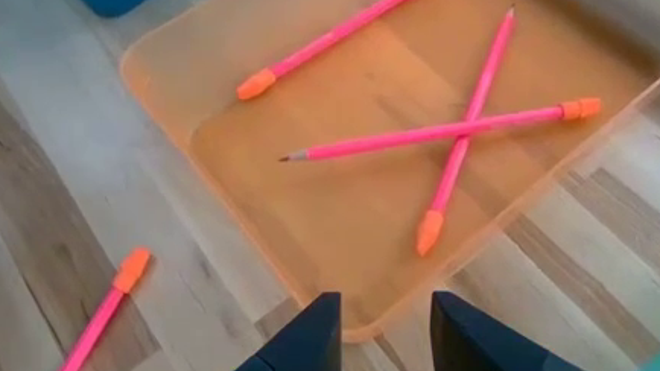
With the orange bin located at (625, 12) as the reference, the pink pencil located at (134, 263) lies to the left in the picture.
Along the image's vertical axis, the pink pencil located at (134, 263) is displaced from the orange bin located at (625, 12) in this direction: down.
